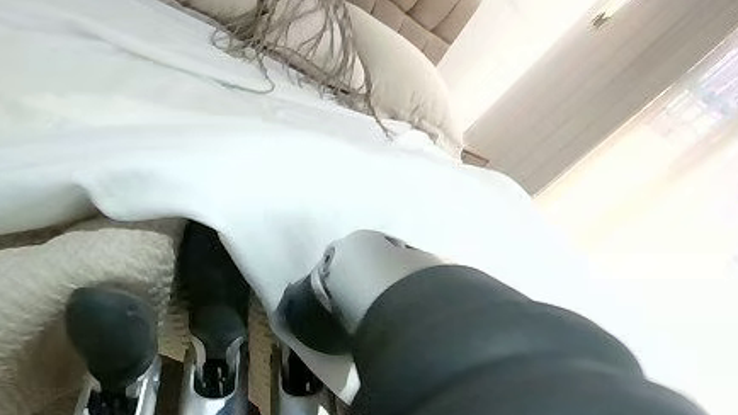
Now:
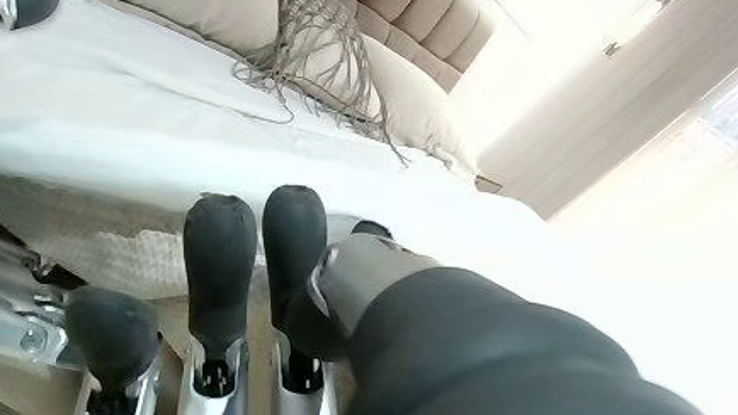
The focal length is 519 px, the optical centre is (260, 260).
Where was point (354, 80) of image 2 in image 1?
[337, 50]
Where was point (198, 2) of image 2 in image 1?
out of view
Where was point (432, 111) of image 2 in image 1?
[418, 83]
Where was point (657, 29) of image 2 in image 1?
[645, 0]
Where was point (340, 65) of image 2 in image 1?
[323, 34]
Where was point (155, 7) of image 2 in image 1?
out of view
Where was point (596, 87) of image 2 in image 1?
[584, 59]
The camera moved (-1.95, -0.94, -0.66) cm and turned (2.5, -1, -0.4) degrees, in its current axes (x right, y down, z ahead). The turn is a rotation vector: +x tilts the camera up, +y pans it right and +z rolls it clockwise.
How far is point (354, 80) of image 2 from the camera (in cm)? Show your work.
Match in image 1: (337, 50)
Lens distortion: small
With the camera's turn undone = (337, 50) rotated by (-2.5, 1, 0.4) degrees = (346, 76)
Disparity in x = 346 - 354 = -8 px, too small to triangulate
Depth ≈ 134.7 cm
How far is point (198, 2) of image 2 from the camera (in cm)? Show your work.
Match in image 1: out of view, so can't triangulate
Depth ≈ 103.5 cm
